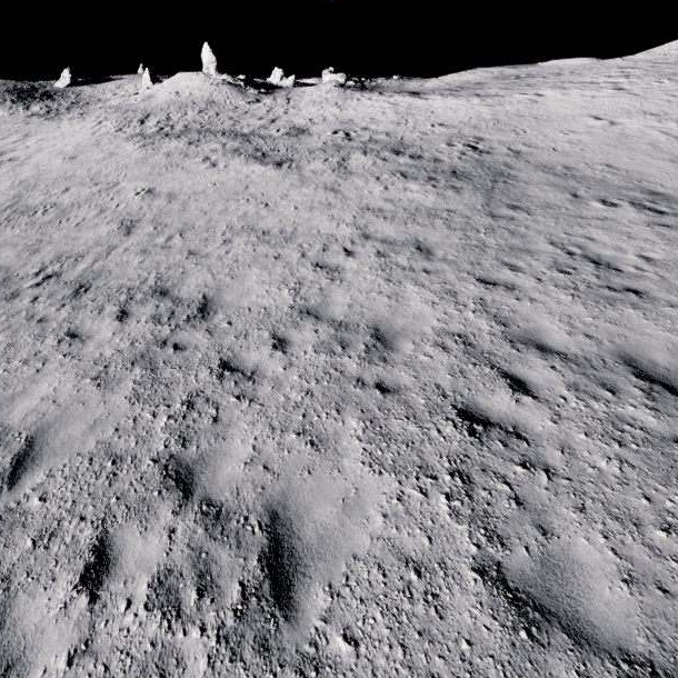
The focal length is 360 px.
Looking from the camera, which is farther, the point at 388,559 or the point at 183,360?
the point at 183,360

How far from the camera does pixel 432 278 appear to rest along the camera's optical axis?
833cm

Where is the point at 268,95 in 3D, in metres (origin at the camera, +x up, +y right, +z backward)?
(26.05, -7.57, -38.04)

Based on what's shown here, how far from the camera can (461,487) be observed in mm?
4154

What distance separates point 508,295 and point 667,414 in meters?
3.45

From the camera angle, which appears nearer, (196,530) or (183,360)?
(196,530)

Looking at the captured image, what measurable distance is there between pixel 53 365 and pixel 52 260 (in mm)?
6495

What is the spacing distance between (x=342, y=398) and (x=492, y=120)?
22.4 metres

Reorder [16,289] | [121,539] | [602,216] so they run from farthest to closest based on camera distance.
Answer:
[602,216], [16,289], [121,539]

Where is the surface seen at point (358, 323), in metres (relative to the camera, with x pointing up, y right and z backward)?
(0.30, 0.39, -7.14)

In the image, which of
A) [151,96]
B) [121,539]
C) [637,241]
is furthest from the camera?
[151,96]

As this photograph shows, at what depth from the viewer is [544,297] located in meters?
7.41

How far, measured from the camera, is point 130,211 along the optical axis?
14249 mm

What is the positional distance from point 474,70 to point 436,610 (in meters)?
53.4

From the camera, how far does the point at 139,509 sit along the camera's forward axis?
4.22 metres

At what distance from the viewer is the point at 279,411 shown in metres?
5.34

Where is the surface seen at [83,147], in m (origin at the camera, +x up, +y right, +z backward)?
(13.98, -18.63, -25.69)

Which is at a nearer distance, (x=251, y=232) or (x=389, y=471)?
(x=389, y=471)

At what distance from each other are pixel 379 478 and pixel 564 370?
11.6 ft

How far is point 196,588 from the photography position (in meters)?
3.49

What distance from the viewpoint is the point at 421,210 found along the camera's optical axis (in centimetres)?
1179

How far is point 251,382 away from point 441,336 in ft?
11.6

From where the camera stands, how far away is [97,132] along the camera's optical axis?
97.7ft
